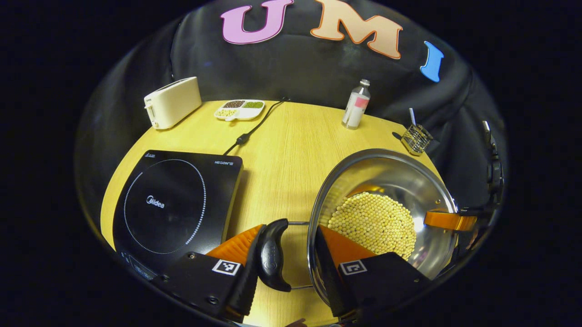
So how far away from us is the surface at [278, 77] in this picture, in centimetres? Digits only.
46
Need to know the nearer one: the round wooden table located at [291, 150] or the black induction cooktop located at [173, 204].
black induction cooktop
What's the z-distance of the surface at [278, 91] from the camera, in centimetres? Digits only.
51
